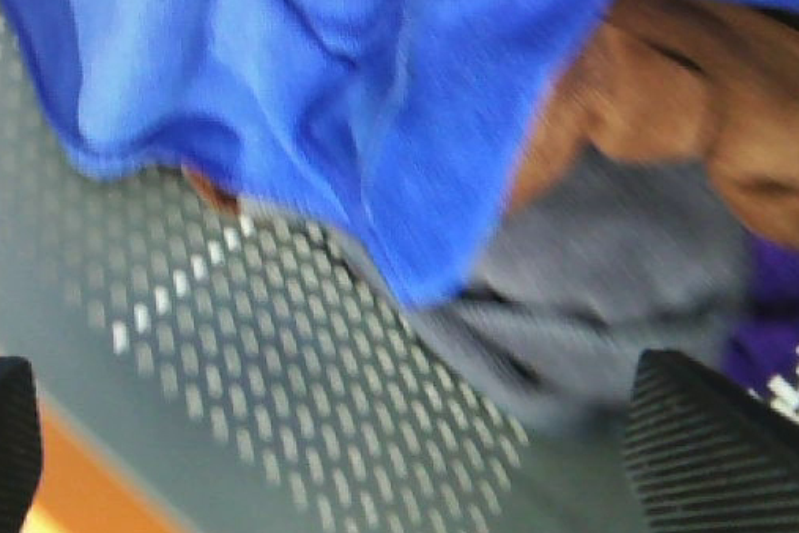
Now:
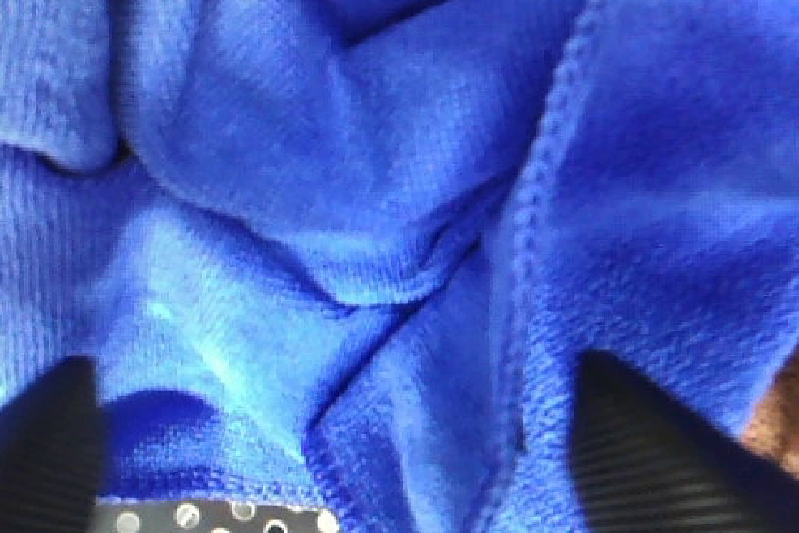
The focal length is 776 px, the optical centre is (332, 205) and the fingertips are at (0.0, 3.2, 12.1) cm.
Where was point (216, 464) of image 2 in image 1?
[238, 165]
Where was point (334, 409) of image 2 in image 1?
[316, 112]
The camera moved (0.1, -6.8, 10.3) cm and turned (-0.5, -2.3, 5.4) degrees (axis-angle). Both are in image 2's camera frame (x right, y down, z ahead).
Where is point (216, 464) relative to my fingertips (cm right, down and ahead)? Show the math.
Match in image 1: (238, 165)
Lens distortion: small
With the camera's turn undone = (238, 165) rotated by (0.5, 2.3, -5.4) degrees = (266, 166)
Shift in y = 166 − 464 = -298 px
Pixels from centre = 166 − 205 = -39 px
Depth = (focal length × move down − pixels from centre × move ahead) ÷ shift = (776 × (-6.8) − (-39) × 10.3) ÷ (-298) = (-5276.8 − (-401.7)) ÷ (-298) = -4875.1 ÷ (-298) = 16.4 cm
Right of the camera = (x − centre x) × depth ÷ focal length = (216 − 332) × 16.4 ÷ 776 = -2.5 cm
Down from the camera = (y − centre y) × depth ÷ focal length = (464 − 205) × 16.4 ÷ 776 = 5.5 cm
From the fingertips = (right, down, depth) − fingertips = (-2.5, 5.5, 16.4) − (0.0, 3.2, 12.1) = (-2.5, 2.3, 4.3) cm
Between the fingers? no
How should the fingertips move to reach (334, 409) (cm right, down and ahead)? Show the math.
Match in image 1: (316, 112)
Lens distortion: small
With the camera's turn undone = (316, 112) rotated by (0.5, 2.3, -5.4) degrees = (338, 106)
Shift in y = 106 − 409 = -303 px
Pixels from centre = 106 − 205 = -99 px
Depth = (focal length × move down − pixels from centre × move ahead) ÷ shift = (776 × (-6.8) − (-99) × 10.3) ÷ (-303) = (-5276.8 − (-1019.7)) ÷ (-303) = -4257.1 ÷ (-303) = 14.0 cm
Right of the camera = (x − centre x) × depth ÷ focal length = (334 − 332) × 14.0 ÷ 776 = 0.0 cm
Down from the camera = (y − centre y) × depth ÷ focal length = (409 − 205) × 14.0 ÷ 776 = 3.7 cm
From the fingertips = (right, down, depth) − fingertips = (0.0, 3.7, 14.0) − (0.0, 3.2, 12.1) = (0.0, 0.5, 1.9) cm
Between the fingers? no
